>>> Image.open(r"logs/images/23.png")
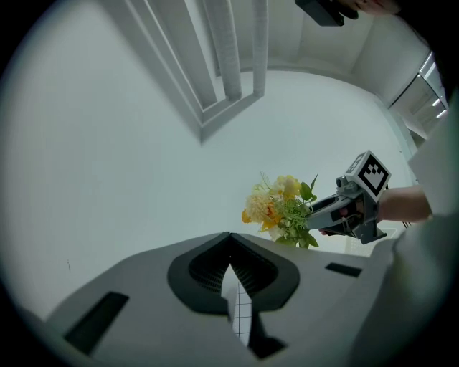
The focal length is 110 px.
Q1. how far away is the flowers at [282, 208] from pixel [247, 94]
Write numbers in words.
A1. One thousand fourteen millimetres.

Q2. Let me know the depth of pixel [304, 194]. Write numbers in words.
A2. One hundred seventy-nine millimetres.

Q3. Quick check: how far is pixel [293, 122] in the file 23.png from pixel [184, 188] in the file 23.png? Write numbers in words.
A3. Eight hundred thirty-five millimetres.

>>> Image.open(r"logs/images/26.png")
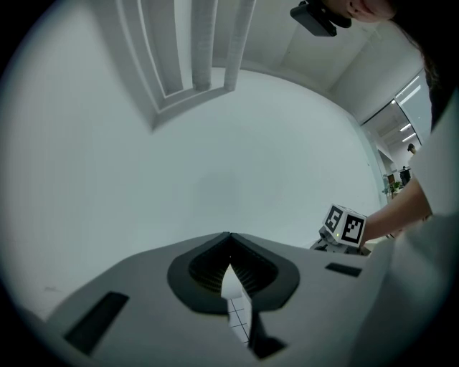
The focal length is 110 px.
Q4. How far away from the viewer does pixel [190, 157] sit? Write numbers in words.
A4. Five hundred sixteen millimetres.

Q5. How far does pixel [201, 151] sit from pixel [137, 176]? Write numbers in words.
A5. Three hundred forty-two millimetres.

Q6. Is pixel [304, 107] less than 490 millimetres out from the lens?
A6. No.

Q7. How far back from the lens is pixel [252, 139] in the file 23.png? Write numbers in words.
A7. Six hundred seventy-two millimetres.

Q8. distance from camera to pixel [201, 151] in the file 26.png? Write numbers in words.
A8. Five hundred thirty-three millimetres.

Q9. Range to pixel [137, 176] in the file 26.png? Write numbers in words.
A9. Four hundred twenty millimetres.

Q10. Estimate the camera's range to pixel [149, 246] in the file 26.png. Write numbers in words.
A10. Three hundred eighty-nine millimetres.

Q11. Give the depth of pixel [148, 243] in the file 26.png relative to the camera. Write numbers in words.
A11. Three hundred ninety-two millimetres.

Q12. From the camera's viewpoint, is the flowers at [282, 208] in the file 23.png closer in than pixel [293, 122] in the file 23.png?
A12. Yes.

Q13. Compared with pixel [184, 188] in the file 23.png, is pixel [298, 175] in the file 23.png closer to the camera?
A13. No.

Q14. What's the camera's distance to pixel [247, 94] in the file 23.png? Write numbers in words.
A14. Seven hundred eighty-one millimetres.

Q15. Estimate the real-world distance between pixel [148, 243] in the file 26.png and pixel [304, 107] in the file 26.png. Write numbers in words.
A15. One thousand five hundred seventy-eight millimetres.

